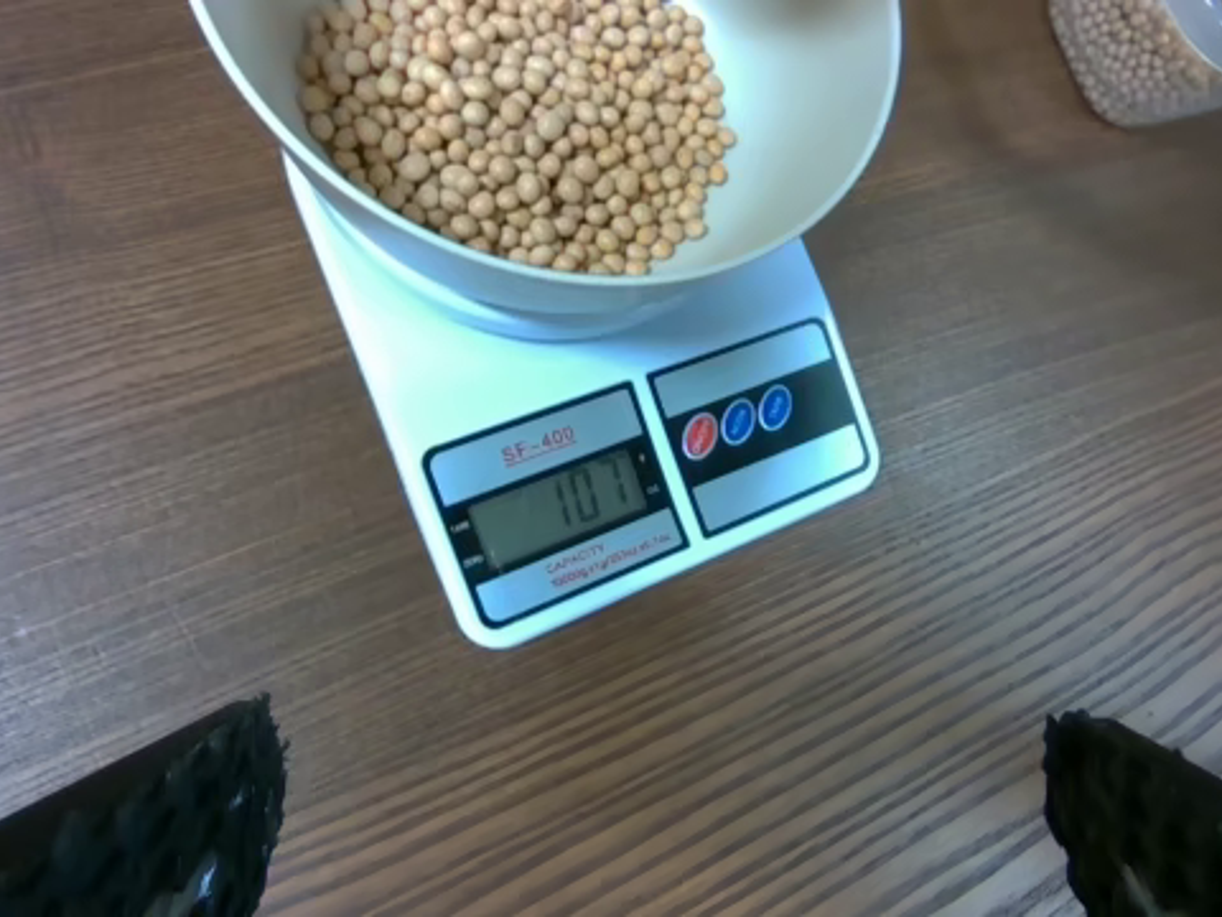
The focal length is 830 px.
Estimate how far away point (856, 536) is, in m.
0.298
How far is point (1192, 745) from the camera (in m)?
0.328
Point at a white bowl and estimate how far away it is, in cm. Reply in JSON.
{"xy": [810, 52], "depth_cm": 23.9}
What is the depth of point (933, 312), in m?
0.326
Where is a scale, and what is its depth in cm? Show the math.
Pixel: (617, 444)
Endpoints: (378, 412), (804, 251)
Size in pixels = sqrt((804 - 378)^2 + (412 - 251)^2) = 455 px
Physical size ≈ 15.0 cm
Depth = focal length * physical size / size in pixels = 830 * 15.0 / 455 = 27.4 cm
